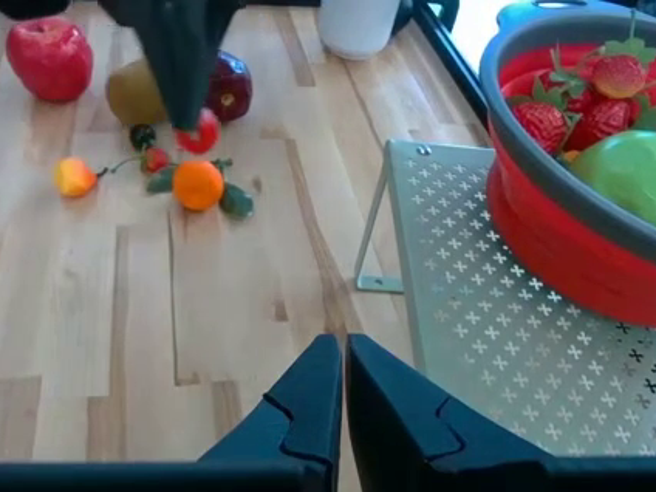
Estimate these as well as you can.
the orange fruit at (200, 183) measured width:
43 mm
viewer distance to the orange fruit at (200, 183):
426 mm
